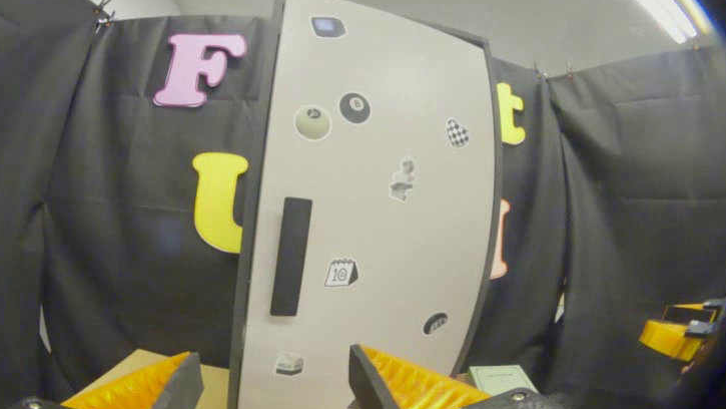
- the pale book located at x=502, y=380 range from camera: 31 in.
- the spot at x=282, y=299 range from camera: 17 in.
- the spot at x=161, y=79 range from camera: 33 in.
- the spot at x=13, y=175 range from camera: 20 in.
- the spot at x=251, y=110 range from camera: 37 in.
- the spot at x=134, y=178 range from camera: 31 in.
